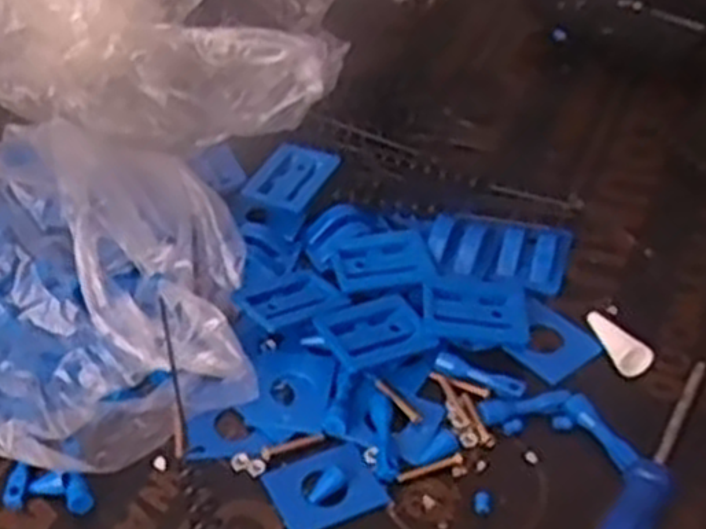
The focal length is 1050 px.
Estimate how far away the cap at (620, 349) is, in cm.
44.2
